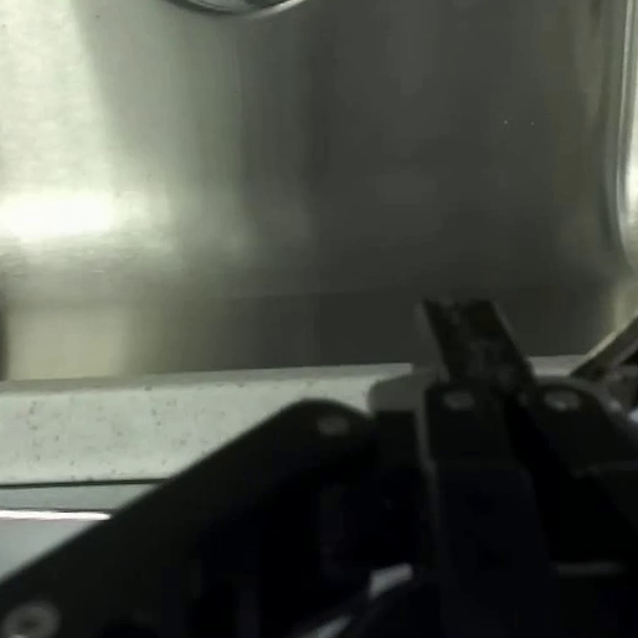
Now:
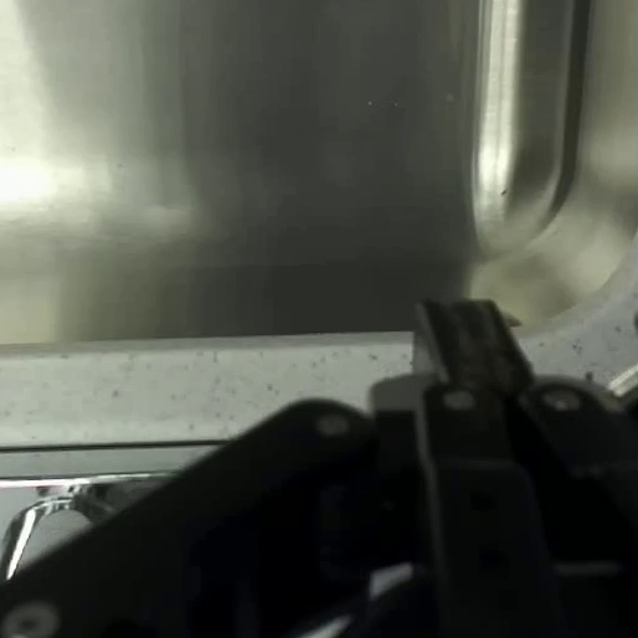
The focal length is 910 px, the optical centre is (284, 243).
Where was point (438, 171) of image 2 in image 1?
[578, 190]
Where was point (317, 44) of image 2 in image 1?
[453, 64]
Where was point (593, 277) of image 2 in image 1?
out of view
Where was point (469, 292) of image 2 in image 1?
[617, 312]
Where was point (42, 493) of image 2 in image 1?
hidden
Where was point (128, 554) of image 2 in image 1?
on the gripper
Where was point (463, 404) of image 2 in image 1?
on the gripper
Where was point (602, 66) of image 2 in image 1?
out of view
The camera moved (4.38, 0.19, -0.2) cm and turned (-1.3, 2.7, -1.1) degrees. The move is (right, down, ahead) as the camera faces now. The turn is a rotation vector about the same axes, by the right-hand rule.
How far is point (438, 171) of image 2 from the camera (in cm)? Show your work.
Match in image 1: (578, 190)
Lens distortion: small
Corrected for the turn = (578, 190) rotated by (1.3, -2.7, 1.1) degrees = (533, 175)
Disparity in x = 533 - 438 = 95 px
Pixels from centre = 533 - 284 = 249 px
Depth = (focal length * move right - pixels from centre * move ahead) / disparity = (910 * 4.38 - 249 * (-0.2)) / 95 = (3985.8 - (-49.8)) / 95 = 4035.6 / 95 = 42.5 cm
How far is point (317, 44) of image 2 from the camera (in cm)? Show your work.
Match in image 1: (453, 64)
Lens distortion: small
Corrected for the turn = (453, 64) rotated by (1.3, -2.7, 1.1) degrees = (413, 47)
Disparity in x = 413 - 317 = 96 px
Pixels from centre = 413 - 284 = 129 px
Depth = (focal length * move right - pixels from centre * move ahead) / disparity = (910 * 4.38 - 129 * (-0.2)) / 96 = (3985.8 - (-25.8)) / 96 = 4011.6 / 96 = 41.8 cm
